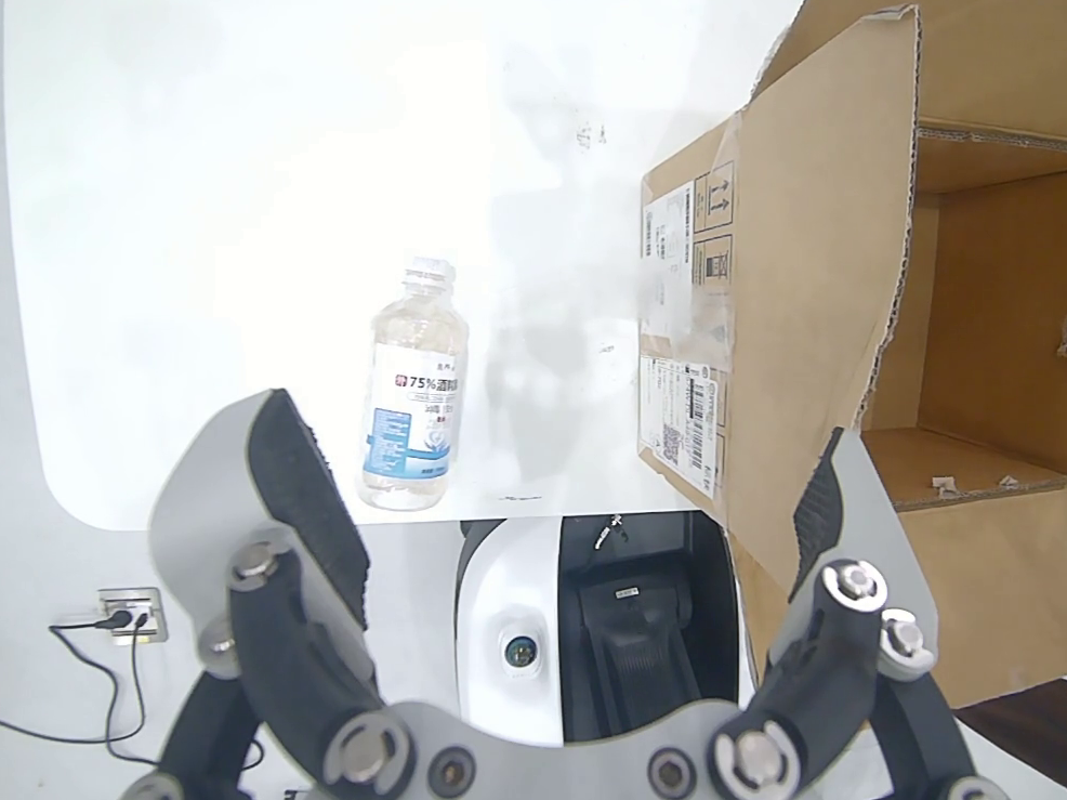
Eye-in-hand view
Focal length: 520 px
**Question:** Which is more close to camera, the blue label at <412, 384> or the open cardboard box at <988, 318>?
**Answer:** blue label

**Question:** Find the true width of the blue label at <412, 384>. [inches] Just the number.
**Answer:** 2.3

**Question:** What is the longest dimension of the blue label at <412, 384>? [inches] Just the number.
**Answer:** 3.6

